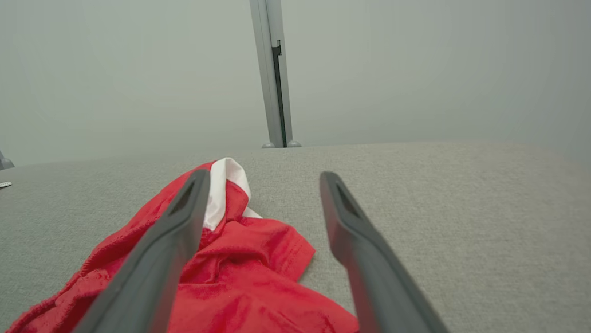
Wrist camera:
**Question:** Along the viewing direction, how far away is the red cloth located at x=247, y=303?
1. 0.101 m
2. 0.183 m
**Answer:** 2

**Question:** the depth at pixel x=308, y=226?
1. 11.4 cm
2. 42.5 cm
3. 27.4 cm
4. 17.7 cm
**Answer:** 3

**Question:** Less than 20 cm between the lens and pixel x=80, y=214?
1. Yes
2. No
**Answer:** 2

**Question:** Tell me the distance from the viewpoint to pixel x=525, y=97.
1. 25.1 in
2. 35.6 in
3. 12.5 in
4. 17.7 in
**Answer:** 1

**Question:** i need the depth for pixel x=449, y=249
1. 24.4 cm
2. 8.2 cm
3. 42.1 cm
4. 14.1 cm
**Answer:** 1

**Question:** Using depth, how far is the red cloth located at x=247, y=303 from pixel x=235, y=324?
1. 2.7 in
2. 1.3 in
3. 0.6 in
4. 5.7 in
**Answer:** 3

